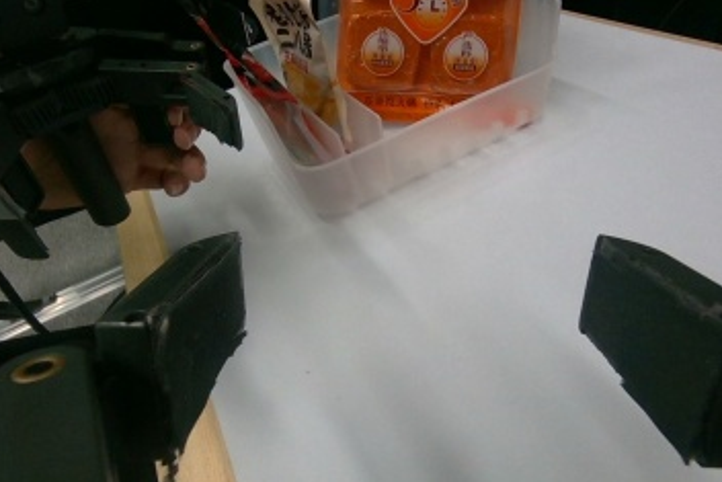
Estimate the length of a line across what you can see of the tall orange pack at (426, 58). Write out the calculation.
True size ≈ 14.4 cm
Edge pixels: (339, 58), (513, 58)
Apparent size = 513 − 339 = 174 px
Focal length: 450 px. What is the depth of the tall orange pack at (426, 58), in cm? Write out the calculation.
Depth = focal length × true size ÷ apparent size = 450 × 14.4 ÷ 174 = 37.2 cm
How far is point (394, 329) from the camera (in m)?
0.250
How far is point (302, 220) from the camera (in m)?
0.333
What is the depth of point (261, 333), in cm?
26.5
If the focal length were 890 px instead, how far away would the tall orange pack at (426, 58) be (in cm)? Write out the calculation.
Depth = focal length × true size ÷ apparent size = 890 × 14.4 ÷ 174 = 73.7 cm
